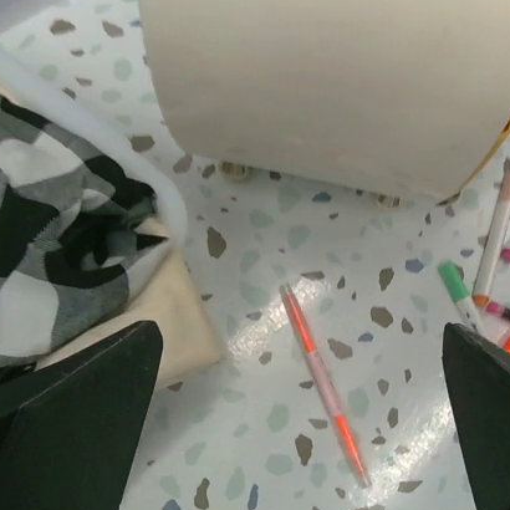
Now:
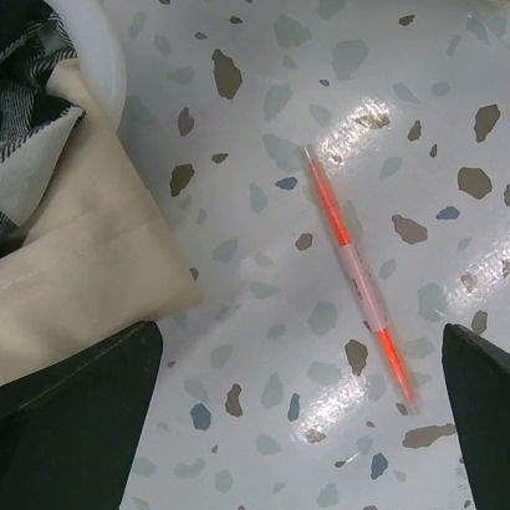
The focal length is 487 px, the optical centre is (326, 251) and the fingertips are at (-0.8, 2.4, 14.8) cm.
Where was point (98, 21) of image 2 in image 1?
[177, 199]
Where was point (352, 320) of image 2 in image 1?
[301, 418]
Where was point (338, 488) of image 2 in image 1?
out of view
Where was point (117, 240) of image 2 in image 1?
[183, 311]
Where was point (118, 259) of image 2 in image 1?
[184, 322]
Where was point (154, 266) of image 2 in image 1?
[204, 330]
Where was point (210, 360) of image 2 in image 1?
[185, 457]
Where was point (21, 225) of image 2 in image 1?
[129, 300]
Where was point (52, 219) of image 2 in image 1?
[147, 297]
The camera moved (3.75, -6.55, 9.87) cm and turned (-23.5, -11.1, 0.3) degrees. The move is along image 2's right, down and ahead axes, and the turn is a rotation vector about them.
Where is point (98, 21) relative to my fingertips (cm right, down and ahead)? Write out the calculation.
In image 1: (177, 199)
Lens distortion: small
Corrected for the turn = (177, 199) rotated by (23.5, 11.1, -0.3) degrees = (263, -18)
Disparity in x = 263 − 98 = 165 px
Pixels from centre = 263 − 326 = -63 px
Depth = (focal length × move right − pixels from centre × move ahead) ÷ disparity = (487 × 3.75 − (-63) × 9.87) ÷ 165 = (1826.25 − (-621.81)) ÷ 165 = 2448.06 ÷ 165 = 14.8 cm
Right of the camera = (x − centre x) × depth ÷ focal length = (98 − 326) × 14.8 ÷ 487 = -6.9 cm
Down from the camera = (y − centre y) × depth ÷ focal length = (21 − 251) × 14.8 ÷ 487 = -7.0 cm
From the fingertips = (right, down, depth) − fingertips = (-6.9, -7.0, 14.8) − (-0.8, 2.4, 14.8) = (-6.1, -9.4, 0.0) cm
Between the fingers? no
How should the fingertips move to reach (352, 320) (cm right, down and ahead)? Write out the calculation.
In image 1: (301, 418)
Lens distortion: small
Corrected for the turn = (301, 418) rotated by (23.5, 11.1, -0.3) degrees = (396, 212)
Disparity in y = 212 − 320 = -108 px
Pixels from centre = 212 − 251 = -39 px
Depth = (focal length × move down − pixels from centre × move ahead) ÷ disparity = (487 × (-6.55) − (-39) × 9.87) ÷ (-108) = (-3189.85 − (-384.93)) ÷ (-108) = -2804.92 ÷ (-108) = 26.0 cm
Right of the camera = (x − centre x) × depth ÷ focal length = (352 − 326) × 26.0 ÷ 487 = 1.4 cm
Down from the camera = (y − centre y) × depth ÷ focal length = (320 − 251) × 26.0 ÷ 487 = 3.7 cm
From the fingertips = (right, down, depth) − fingertips = (1.4, 3.7, 26.0) − (-0.8, 2.4, 14.8) = (2.2, 1.3, 11.2) cm
Between the fingers? no
